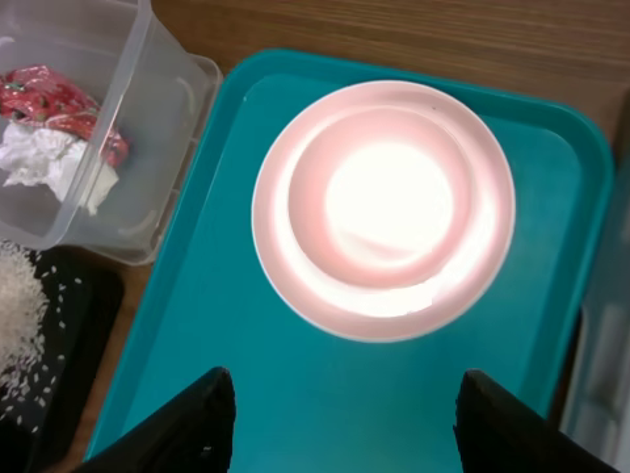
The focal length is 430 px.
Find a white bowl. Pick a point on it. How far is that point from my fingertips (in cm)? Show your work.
Where the fingertips would meet: at (343, 390), depth ~ 9.5 cm
White bowl: at (383, 201), depth ~ 32.2 cm
Ahead = object depth - fingertip depth = 32.2 - 9.5 = 22.7 cm
Right of the fingertips ~ 3.0 cm
Down from the fingertips ~ -5.9 cm
Total distance = sqrt(ahead**2 + right**2 + down**2) = sqrt(22.7**2 + 3.0**2 + (-5.9)**2) = 23.6 cm
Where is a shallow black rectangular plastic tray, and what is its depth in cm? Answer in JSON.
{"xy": [4, 446], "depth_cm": 37.0}
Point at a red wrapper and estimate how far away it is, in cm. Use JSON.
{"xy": [30, 93], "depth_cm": 37.5}
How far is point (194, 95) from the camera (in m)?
0.38
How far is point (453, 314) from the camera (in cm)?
28.1
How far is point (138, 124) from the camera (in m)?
0.36
